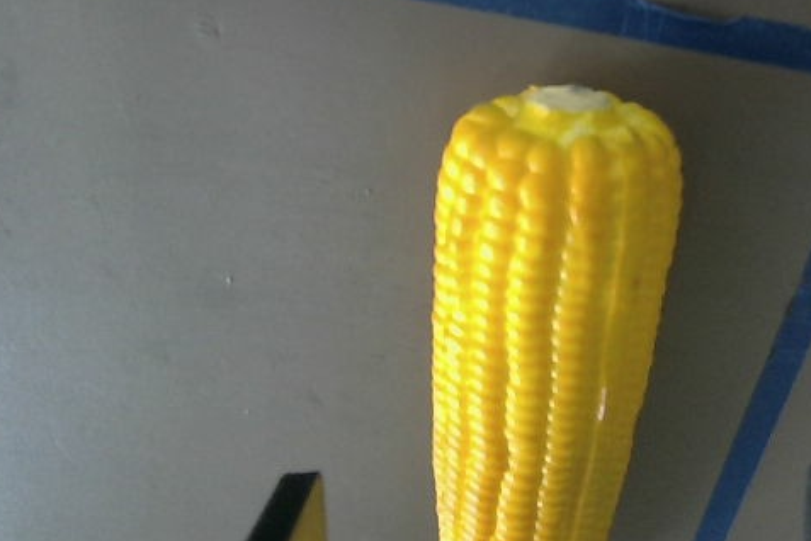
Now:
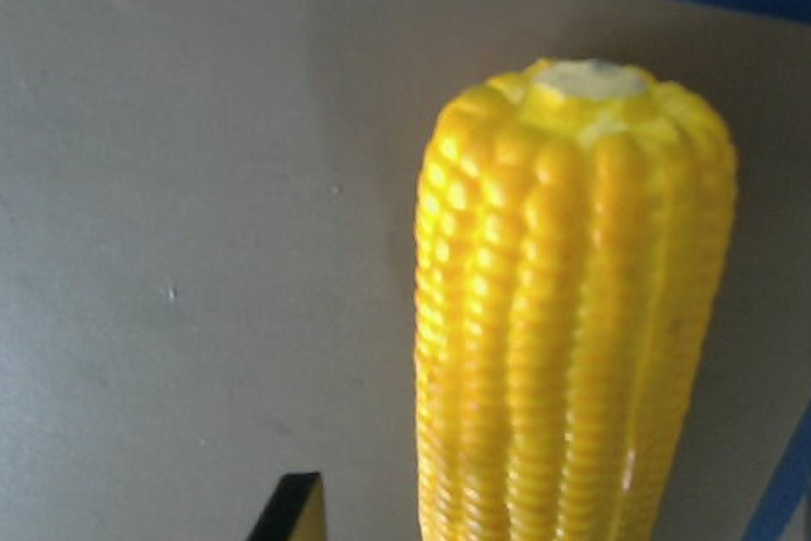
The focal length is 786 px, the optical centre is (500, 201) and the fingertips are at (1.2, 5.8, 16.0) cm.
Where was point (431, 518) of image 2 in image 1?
[443, 458]
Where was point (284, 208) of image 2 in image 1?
[325, 207]
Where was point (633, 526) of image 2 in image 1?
[607, 460]
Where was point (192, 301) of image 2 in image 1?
[245, 287]
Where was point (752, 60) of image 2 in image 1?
[698, 87]
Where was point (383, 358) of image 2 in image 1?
[402, 335]
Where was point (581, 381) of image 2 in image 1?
[562, 326]
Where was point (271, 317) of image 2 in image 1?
[310, 300]
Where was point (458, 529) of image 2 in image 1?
[465, 463]
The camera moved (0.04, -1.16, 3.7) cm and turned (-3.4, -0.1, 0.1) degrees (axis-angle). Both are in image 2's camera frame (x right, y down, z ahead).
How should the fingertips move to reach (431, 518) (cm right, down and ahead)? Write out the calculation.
Same point in image 1: (443, 458)
Lens distortion: small
Without the rotation = (443, 458) rotated by (3.4, 0.1, -0.1) degrees = (446, 407)
Shift in y = 407 - 518 = -111 px
Pixels from centre = 407 - 201 = 206 px
Depth = (focal length × move down - pixels from centre × move ahead) / shift = (786 × (-1.16) - 206 × 3.7) / (-111) = (-911.76 - 762.2) / (-111) = -1673.96 / (-111) = 15.1 cm
Right of the camera = (x - centre x) × depth / focal length = (431 - 500) × 15.1 / 786 = -1.3 cm
Down from the camera = (y - centre y) × depth / focal length = (518 - 201) × 15.1 / 786 = 6.1 cm
From the fingertips = (right, down, depth) - fingertips = (-1.3, 6.1, 15.1) - (1.2, 5.8, 16.0) = (-2.5, 0.3, -0.9) cm
Between the fingers? maybe
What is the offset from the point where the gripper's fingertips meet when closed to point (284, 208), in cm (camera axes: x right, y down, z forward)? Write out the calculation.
Same point in image 1: (325, 207)
Lens distortion: small
Without the rotation = (325, 207) rotated by (3.4, 0.1, -0.1) degrees = (326, 161)
Shift in y = 161 - 208 = -47 px
Pixels from centre = 161 - 201 = -40 px
Depth = (focal length × move down - pixels from centre × move ahead) / shift = (786 × (-1.16) - (-40) × 3.7) / (-47) = (-911.76 - (-148)) / (-47) = -763.76 / (-47) = 16.3 cm
Right of the camera = (x - centre x) × depth / focal length = (284 - 500) × 16.3 / 786 = -4.5 cm
Down from the camera = (y - centre y) × depth / focal length = (208 - 201) × 16.3 / 786 = 0.1 cm
From the fingertips = (right, down, depth) - fingertips = (-4.5, 0.1, 16.3) - (1.2, 5.8, 16.0) = (-5.7, -5.7, 0.3) cm
Between the fingers? no
